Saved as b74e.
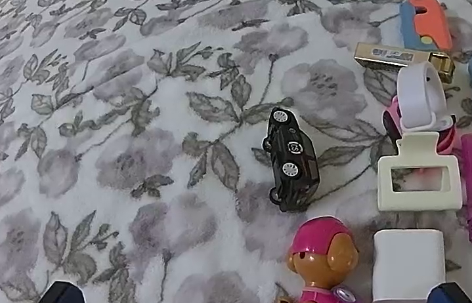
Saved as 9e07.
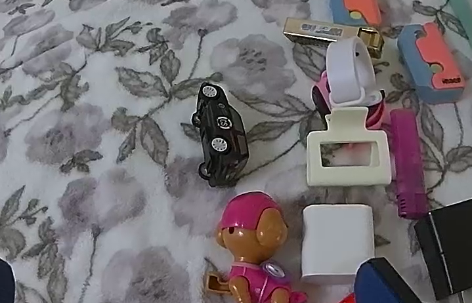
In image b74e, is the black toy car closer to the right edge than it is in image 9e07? Yes
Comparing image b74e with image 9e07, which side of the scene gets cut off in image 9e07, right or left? Left
